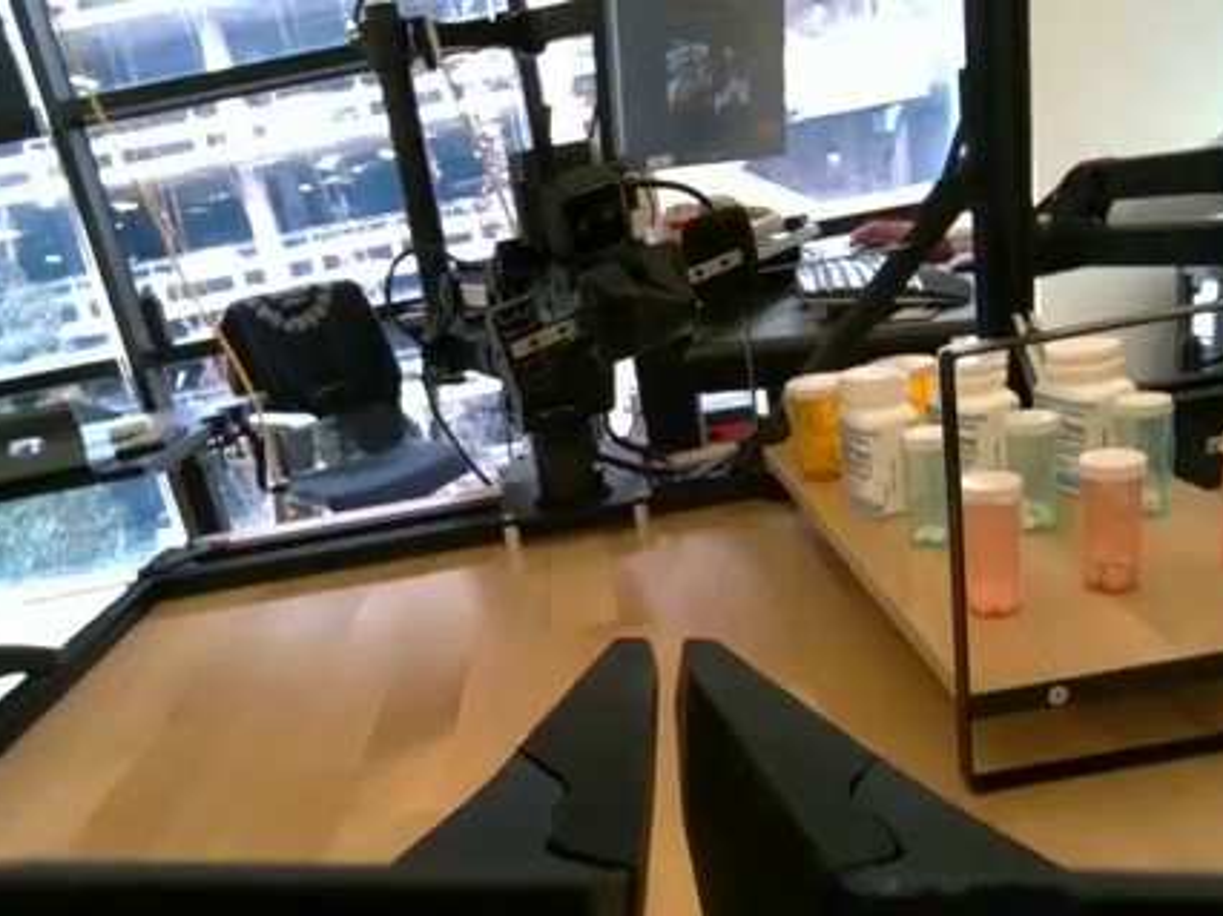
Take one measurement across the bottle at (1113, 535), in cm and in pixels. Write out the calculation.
Physical size ≈ 6.5 cm
Endpoints: (1113, 449), (1113, 592)
Size in pixels = 592 − 449 = 143 px
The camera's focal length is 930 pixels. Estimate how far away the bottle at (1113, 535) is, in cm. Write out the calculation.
Depth = focal length × physical size ÷ size in pixels = 930 × 6.5 ÷ 143 = 42.3 cm
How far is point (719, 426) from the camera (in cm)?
113.7
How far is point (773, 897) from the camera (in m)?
0.070
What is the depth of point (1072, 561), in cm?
45.3
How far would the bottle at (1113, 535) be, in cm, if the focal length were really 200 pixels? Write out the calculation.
Depth = focal length × physical size ÷ size in pixels = 200 × 6.5 ÷ 143 = 9.1 cm
